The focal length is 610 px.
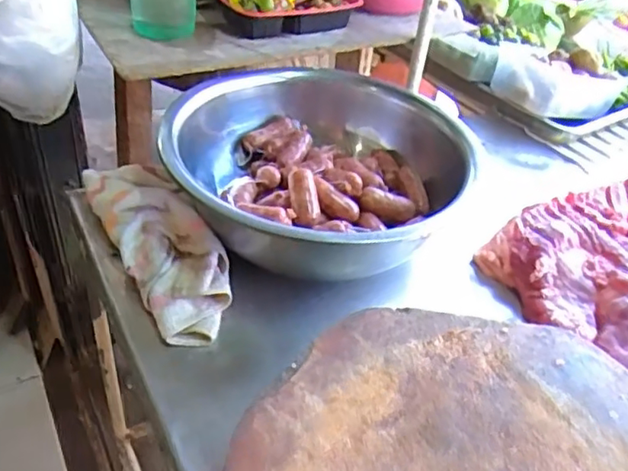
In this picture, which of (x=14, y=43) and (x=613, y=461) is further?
(x=14, y=43)

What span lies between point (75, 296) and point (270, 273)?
0.746 metres

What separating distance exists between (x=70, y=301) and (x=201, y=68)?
71.9 cm

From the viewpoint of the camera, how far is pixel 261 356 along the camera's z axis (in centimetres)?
62.1

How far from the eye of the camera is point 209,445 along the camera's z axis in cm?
54.8

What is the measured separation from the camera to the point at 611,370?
0.525 m

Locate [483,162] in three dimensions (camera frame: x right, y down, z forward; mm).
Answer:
(274, -117, 985)

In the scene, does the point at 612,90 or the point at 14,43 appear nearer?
the point at 14,43

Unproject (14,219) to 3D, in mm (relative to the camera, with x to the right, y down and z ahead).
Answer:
(-572, -31, 1163)

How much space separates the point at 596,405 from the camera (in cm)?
49.2

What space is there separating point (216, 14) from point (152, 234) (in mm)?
426

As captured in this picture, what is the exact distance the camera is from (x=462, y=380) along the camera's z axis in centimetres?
50.0

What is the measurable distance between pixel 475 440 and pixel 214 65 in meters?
0.570

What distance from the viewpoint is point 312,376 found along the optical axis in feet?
1.582

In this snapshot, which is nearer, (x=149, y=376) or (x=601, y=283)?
(x=149, y=376)

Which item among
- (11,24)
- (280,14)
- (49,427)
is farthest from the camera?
(49,427)

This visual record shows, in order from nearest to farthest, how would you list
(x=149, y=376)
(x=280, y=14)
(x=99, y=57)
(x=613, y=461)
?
(x=613, y=461)
(x=149, y=376)
(x=280, y=14)
(x=99, y=57)

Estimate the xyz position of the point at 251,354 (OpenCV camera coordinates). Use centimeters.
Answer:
(-6.3, 12.1, 61.9)

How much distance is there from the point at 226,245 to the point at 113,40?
13.16 inches

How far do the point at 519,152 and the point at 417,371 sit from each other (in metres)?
0.615

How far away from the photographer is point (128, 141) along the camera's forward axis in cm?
106.6

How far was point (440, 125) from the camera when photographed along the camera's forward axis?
0.723m

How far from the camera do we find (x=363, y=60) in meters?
0.987
